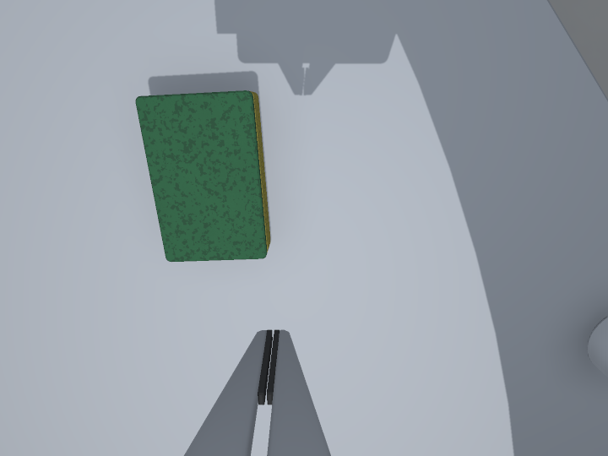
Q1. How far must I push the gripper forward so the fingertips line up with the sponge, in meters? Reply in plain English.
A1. The sponge: 0.140 m.

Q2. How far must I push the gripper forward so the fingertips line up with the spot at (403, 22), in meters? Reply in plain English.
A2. The spot at (403, 22): 0.171 m.

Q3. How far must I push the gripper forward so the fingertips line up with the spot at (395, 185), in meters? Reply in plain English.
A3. The spot at (395, 185): 0.165 m.

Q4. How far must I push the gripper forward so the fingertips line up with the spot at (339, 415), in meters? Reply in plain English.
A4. The spot at (339, 415): 0.155 m.

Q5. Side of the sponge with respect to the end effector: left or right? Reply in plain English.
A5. Left!

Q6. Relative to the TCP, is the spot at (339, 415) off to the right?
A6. Yes

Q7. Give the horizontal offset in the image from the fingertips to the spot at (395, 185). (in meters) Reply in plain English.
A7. Just about 0.077 m right.

